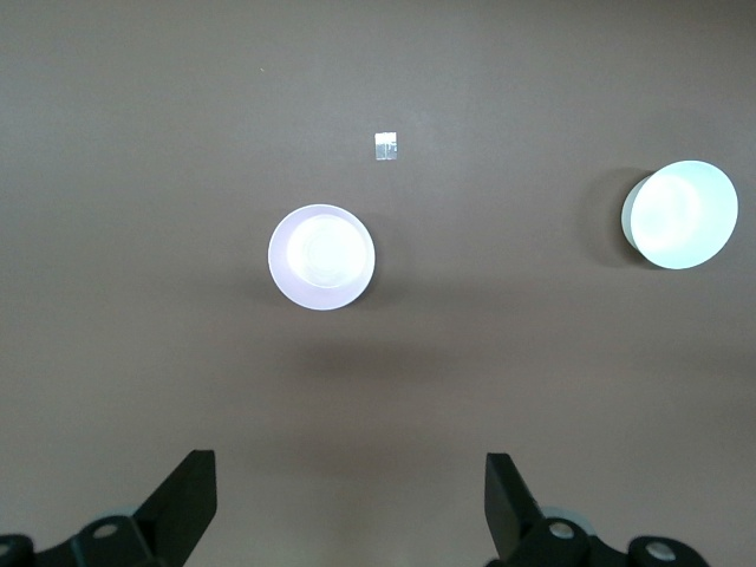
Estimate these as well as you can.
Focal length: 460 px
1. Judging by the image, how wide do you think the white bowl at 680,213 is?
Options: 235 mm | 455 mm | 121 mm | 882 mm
121 mm
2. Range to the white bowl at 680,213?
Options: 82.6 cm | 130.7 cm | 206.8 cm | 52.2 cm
52.2 cm
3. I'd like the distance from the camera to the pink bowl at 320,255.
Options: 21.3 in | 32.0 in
21.3 in
